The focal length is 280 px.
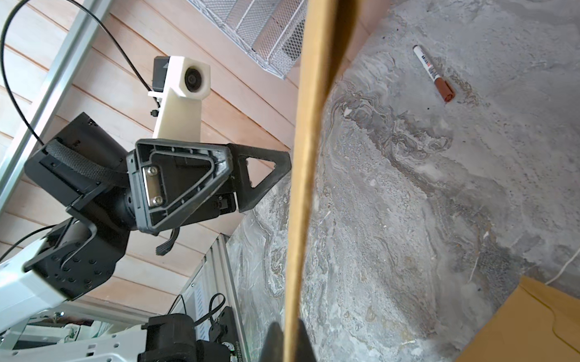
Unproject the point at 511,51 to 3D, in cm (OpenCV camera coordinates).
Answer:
(26.7, -14.6, 33.4)

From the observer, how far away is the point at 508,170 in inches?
11.07

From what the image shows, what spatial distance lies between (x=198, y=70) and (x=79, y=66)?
399 mm

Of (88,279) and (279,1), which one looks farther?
(279,1)

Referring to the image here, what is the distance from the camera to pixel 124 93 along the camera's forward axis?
532 millimetres

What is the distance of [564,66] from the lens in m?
0.282

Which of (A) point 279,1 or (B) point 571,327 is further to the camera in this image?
(A) point 279,1

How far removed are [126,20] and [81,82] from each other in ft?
0.444

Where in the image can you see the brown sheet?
(310,107)

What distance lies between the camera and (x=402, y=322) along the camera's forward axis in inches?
11.65

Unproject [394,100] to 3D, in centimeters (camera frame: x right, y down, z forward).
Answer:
(17.1, -12.5, 45.4)

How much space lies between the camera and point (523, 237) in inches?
9.82

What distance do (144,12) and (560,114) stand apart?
23.94 inches

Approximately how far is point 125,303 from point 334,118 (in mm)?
685

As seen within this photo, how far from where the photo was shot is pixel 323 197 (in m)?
0.485

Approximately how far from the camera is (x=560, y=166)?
0.821 ft

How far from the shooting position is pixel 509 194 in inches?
10.68
